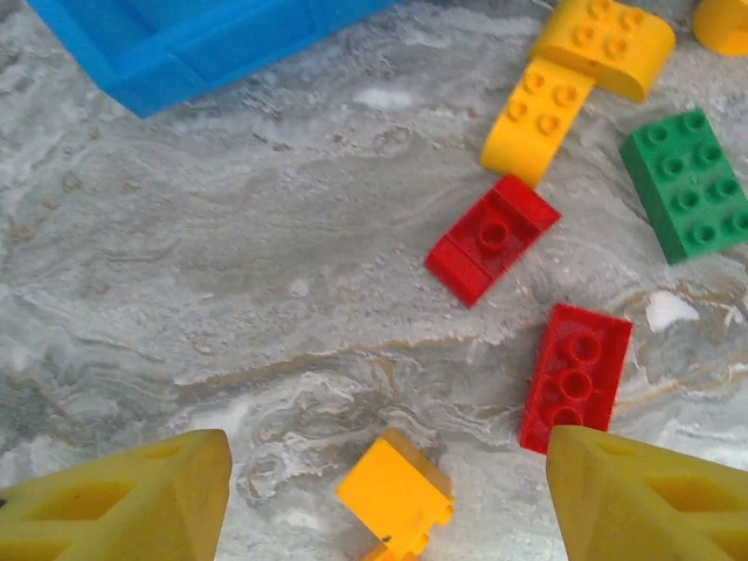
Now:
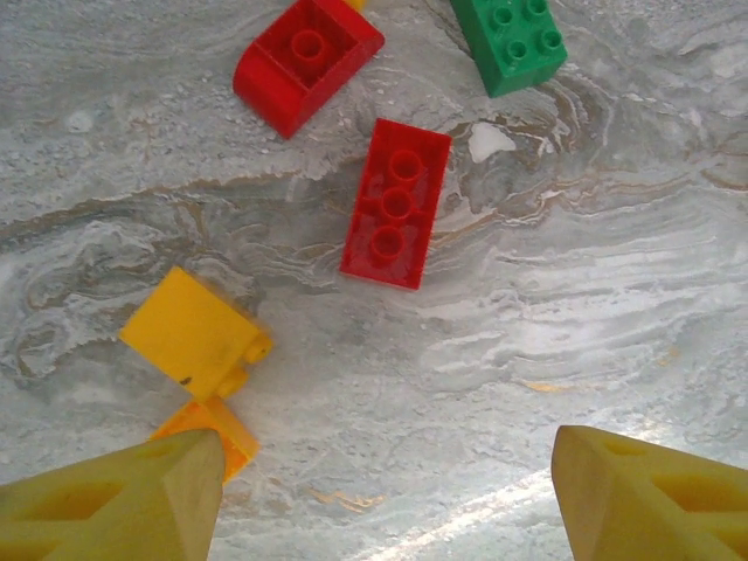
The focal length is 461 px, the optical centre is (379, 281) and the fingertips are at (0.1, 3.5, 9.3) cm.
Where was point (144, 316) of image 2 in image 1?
[354, 478]
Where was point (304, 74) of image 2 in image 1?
[487, 257]
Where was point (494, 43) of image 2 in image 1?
[678, 224]
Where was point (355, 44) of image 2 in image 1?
[537, 232]
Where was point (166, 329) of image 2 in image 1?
[371, 491]
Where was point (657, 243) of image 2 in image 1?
out of view
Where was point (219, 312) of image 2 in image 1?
[416, 483]
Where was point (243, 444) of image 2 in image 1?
out of view
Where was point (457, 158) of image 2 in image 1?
[634, 327]
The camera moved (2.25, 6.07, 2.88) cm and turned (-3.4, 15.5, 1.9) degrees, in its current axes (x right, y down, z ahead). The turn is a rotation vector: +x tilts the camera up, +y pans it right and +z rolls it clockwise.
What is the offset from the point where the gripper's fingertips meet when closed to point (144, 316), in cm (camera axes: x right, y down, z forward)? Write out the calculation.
In image 1: (354, 478)
Lens distortion: small
With the camera's turn undone = (354, 478) rotated by (3.4, -15.5, -1.9) degrees = (232, 458)
Shift in y = 458 − 316 = 142 px
Pixels from centre = 458 − 281 = 177 px
Depth = (focal length × move down − pixels from centre × move ahead) / shift = (461 × 6.07 − 177 × 2.88) / 142 = (2798.27 − 509.76) / 142 = 2288.51 / 142 = 16.1 cm
Right of the camera = (x − centre x) × depth / focal length = (144 − 379) × 16.1 / 461 = -8.2 cm
Down from the camera = (y − centre y) × depth / focal length = (316 − 281) × 16.1 / 461 = 1.2 cm
From the fingertips = (right, down, depth) − fingertips = (-8.2, 1.2, 16.1) − (0.1, 3.5, 9.3) = (-8.3, -2.3, 6.8) cm
If I closed now, would that point be between the fingertips? no
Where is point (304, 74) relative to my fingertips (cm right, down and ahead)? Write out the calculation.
In image 1: (487, 257)
Lens distortion: small
With the camera's turn undone = (487, 257) rotated by (3.4, -15.5, -1.9) degrees = (359, 229)
Shift in y = 229 − 74 = 155 px
Pixels from centre = 229 − 281 = -52 px
Depth = (focal length × move down − pixels from centre × move ahead) / shift = (461 × 6.07 − (-52) × 2.88) / 155 = (2798.27 − (-149.76)) / 155 = 2948.03 / 155 = 19.0 cm
Right of the camera = (x − centre x) × depth / focal length = (304 − 379) × 19.0 / 461 = -3.1 cm
Down from the camera = (y − centre y) × depth / focal length = (74 − 281) × 19.0 / 461 = -8.5 cm
From the fingertips = (right, down, depth) − fingertips = (-3.1, -8.5, 19.0) − (0.1, 3.5, 9.3) = (-3.2, -12.0, 9.7) cm
If I closed now, would that point be between the fingertips? no
